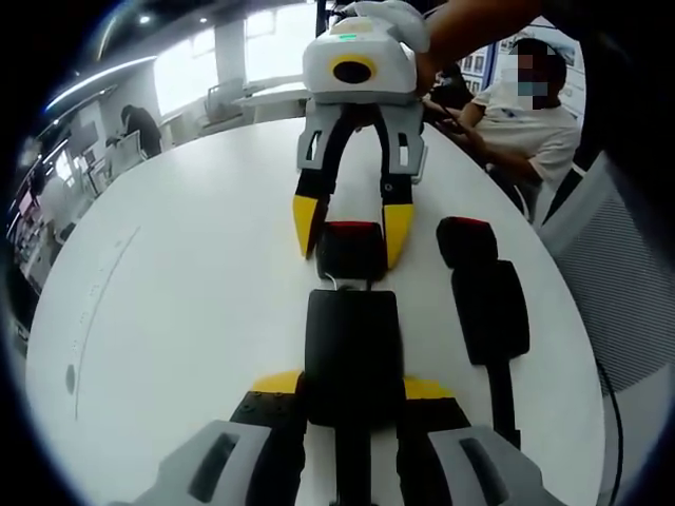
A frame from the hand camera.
Input: How far into the scene is the spot at (x=205, y=123), counting from the camera?
Output: ~1993 millimeters.
Input: How far into the scene is the spot at (x=286, y=354), counting from the camera?
Output: ~131 millimeters.
Input: How far into the scene is the spot at (x=329, y=140), counting from the camera?
Output: ~156 millimeters.
Input: How far into the scene is the spot at (x=213, y=259), counting from the camera?
Output: ~179 millimeters.
Input: How far into the scene is the spot at (x=154, y=300), counting from the camera?
Output: ~148 millimeters.
Input: How far into the scene is the spot at (x=375, y=428), counting from the camera?
Output: ~103 millimeters.
Input: Check: the spot at (x=237, y=142) nearer than 210 millimeters to camera? Answer yes or no.
Output: No.
